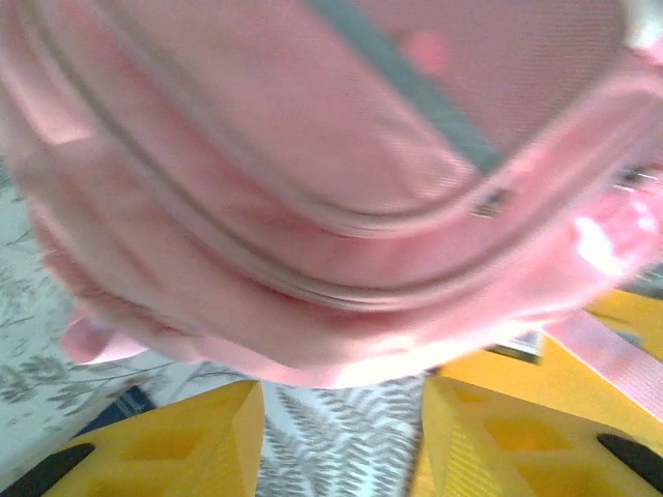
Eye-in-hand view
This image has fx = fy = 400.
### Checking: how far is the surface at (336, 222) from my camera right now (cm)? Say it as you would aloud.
Fourteen centimetres

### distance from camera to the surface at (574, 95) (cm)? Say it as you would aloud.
Fourteen centimetres

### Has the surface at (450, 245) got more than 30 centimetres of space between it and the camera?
Nope

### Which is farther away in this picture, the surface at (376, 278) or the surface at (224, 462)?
The surface at (376, 278)

